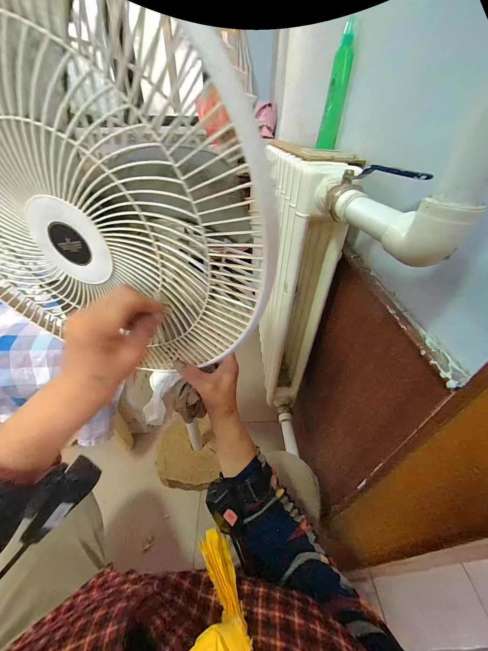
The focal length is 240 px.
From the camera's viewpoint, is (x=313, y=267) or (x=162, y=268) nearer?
(x=162, y=268)

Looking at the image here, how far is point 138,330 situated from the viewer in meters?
0.221

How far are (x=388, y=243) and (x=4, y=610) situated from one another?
0.753 meters

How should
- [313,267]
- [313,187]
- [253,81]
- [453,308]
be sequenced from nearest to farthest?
[453,308] → [313,187] → [313,267] → [253,81]

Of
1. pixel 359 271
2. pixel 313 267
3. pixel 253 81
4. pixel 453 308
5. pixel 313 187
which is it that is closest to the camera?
pixel 453 308

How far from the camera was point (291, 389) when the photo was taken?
0.733 meters

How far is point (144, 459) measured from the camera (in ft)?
2.947

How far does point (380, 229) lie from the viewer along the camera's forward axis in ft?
0.775

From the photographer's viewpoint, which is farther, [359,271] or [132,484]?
[132,484]

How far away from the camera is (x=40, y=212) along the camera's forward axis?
218mm

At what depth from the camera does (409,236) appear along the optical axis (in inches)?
7.93

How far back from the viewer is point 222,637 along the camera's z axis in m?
0.116

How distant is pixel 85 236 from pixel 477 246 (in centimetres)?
36.7

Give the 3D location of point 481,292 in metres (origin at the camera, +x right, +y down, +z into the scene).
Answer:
(0.205, -0.029, 0.203)

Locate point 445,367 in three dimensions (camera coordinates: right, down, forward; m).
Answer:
(0.202, 0.043, 0.237)

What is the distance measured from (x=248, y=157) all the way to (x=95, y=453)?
1044mm

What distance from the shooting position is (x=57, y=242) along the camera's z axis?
23.5cm

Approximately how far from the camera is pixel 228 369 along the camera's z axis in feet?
1.101

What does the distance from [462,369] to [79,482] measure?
1.288ft

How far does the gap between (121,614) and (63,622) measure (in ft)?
0.262

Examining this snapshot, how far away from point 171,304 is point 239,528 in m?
0.323

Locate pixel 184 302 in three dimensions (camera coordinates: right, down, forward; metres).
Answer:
(-0.064, -0.024, 0.251)

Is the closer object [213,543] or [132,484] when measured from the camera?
[213,543]
